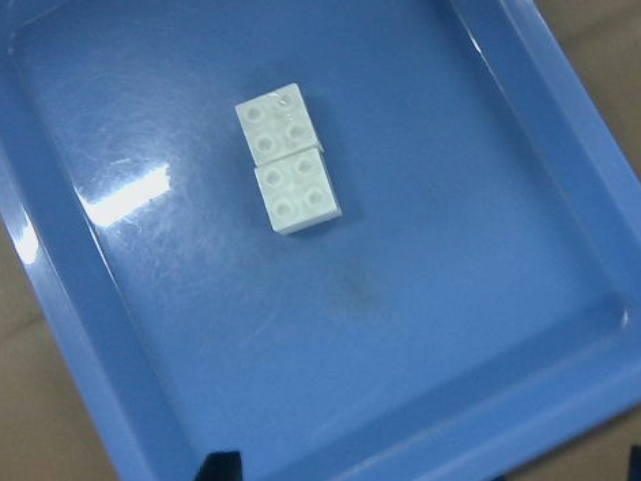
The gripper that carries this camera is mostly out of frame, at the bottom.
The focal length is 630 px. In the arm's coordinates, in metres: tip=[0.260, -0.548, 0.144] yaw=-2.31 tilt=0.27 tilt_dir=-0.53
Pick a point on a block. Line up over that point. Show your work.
Block: pixel (298, 196)
Where the gripper would land: (429, 400)
Error right in the picture ≈ -0.059 m
Error up in the picture ≈ 0.098 m
Picture right, in the arm's axes = (cos(yaw), sin(yaw)) = (cos(-2.31), sin(-2.31)) = (-0.674, -0.739)
Picture up, in the arm's axes = (-sin(yaw), cos(yaw)) = (0.739, -0.674)
Move = error right × picture right + error up × picture up = -0.059 × (-0.674, -0.739) + 0.098 × (0.739, -0.674) = (0.112, -0.022) m
New position = tip + move = (0.260, -0.548) + (0.112, -0.022) = (0.372, -0.570) m
Length of the move = √(0.112² + (-0.022)²) = 0.114 m
Lined up already (within 0.02 m)? 0.114 ≥ 0.02, so no
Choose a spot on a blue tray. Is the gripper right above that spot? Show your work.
Blue tray: pixel (498, 296)
Where the gripper would land: (429, 400)
Error right in the picture ≈ 0.035 m
Error up in the picture ≈ 0.049 m
Picture right, in the arm's axes = (cos(yaw), sin(yaw)) = (cos(-2.31), sin(-2.31)) = (-0.674, -0.739)
Picture up, in the arm's axes = (-sin(yaw), cos(yaw)) = (0.739, -0.674)
Move = error right × picture right + error up × picture up = 0.035 × (-0.674, -0.739) + 0.049 × (0.739, -0.674) = (0.013, -0.059) m
New position = tip + move = (0.260, -0.548) + (0.013, -0.059) = (0.273, -0.607) m
Length of the move = √(0.013² + (-0.059)²) = 0.060 m
Lined up (within 0.02 m)? 0.060 ≥ 0.02, so no
